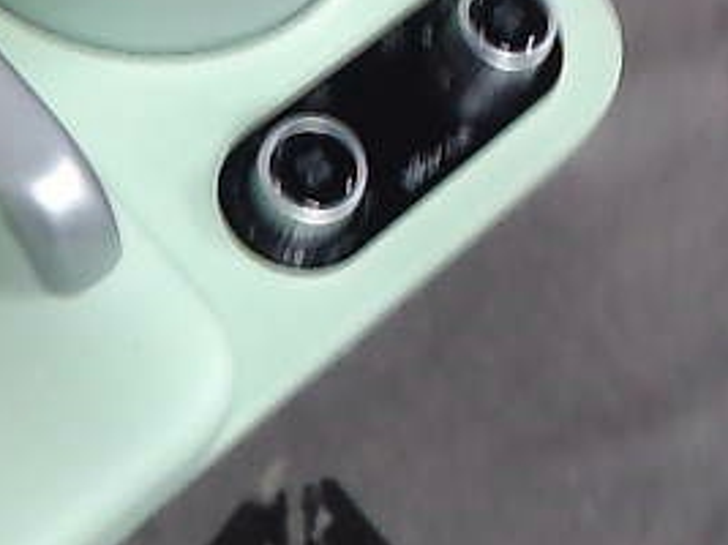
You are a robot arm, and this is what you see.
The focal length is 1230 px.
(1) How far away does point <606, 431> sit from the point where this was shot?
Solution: 17.1 in
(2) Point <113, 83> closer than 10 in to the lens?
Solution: No
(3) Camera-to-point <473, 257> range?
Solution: 17.4 in
